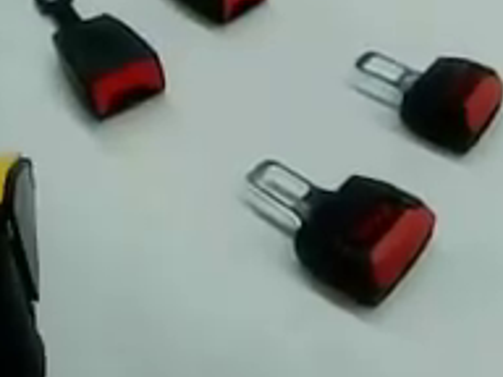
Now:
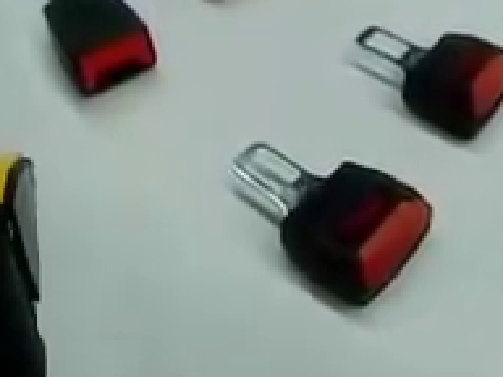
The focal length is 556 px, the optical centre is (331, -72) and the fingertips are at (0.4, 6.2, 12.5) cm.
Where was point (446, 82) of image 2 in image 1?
[441, 101]
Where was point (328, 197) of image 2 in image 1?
[338, 208]
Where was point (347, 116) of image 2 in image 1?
[348, 135]
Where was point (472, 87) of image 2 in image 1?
[466, 106]
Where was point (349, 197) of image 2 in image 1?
[358, 206]
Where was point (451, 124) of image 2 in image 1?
[447, 140]
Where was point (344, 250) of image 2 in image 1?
[357, 253]
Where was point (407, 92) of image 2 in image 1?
[404, 112]
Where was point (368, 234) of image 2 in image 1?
[377, 238]
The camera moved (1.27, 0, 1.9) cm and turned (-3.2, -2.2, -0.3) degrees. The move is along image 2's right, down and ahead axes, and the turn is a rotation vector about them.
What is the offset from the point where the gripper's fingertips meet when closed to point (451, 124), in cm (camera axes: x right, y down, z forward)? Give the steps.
In image 1: (447, 140)
Lens distortion: too large to triangulate
Depth by eye ≈ 26.3 cm
Right of the camera ≈ 6.1 cm
Down from the camera ≈ 9.9 cm
Offset = (right, down, depth) - fingertips = (6.1, 9.9, 26.3) - (0.4, 6.2, 12.5) = (5.7, 3.7, 13.8) cm
Would the fingertips close on that exact spot? no
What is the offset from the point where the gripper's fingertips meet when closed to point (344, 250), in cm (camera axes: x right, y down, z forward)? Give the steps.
In image 1: (357, 253)
Lens distortion: too large to triangulate
Depth by eye ≈ 18.2 cm
Right of the camera ≈ 0.5 cm
Down from the camera ≈ 12.0 cm
Offset = (right, down, depth) - fingertips = (0.5, 12.0, 18.2) - (0.4, 6.2, 12.5) = (0.1, 5.8, 5.7) cm
Would the fingertips close on that exact spot? no
